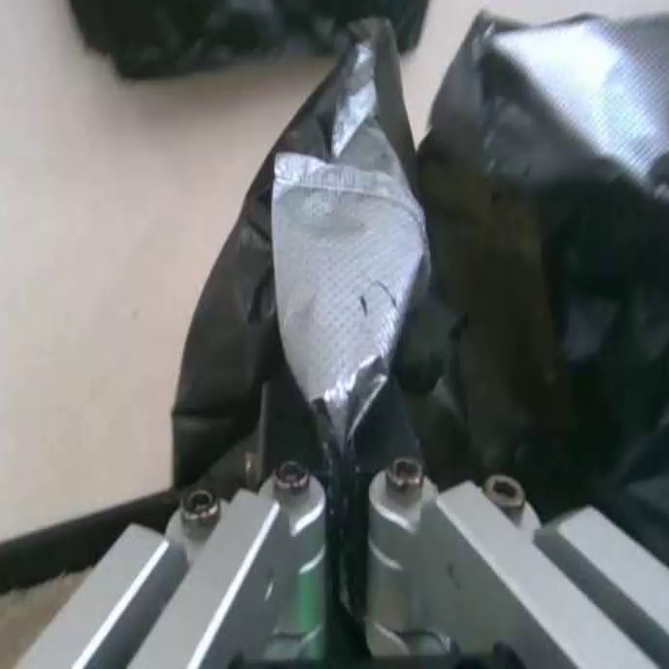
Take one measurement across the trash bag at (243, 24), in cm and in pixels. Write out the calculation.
Actual size ≈ 27.3 cm
Edge pixels: (78, 24), (421, 24)
Apparent size = 421 - 78 = 343 px
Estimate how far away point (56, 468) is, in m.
0.486
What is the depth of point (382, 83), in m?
0.112
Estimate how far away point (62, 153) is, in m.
0.362
